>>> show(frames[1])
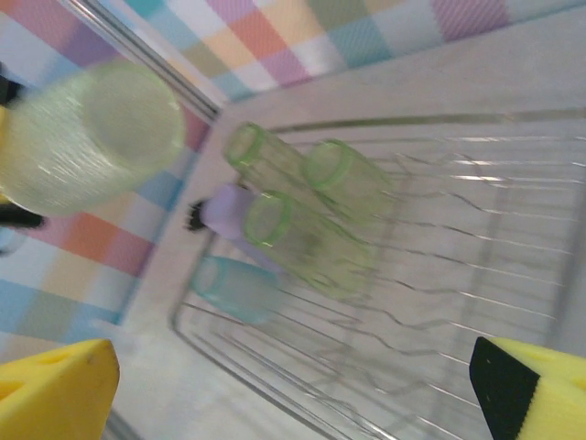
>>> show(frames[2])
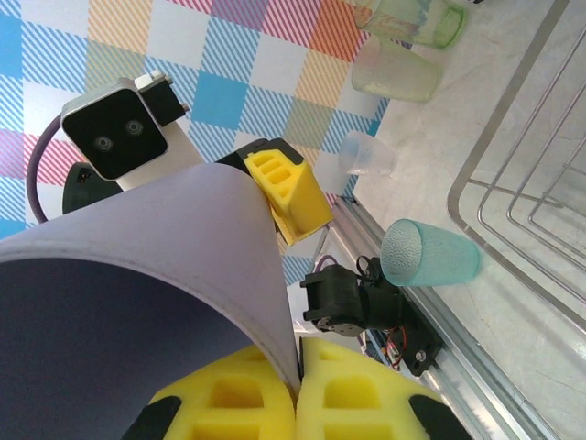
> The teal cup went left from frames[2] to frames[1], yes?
Yes
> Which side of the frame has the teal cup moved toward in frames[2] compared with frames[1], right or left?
Right
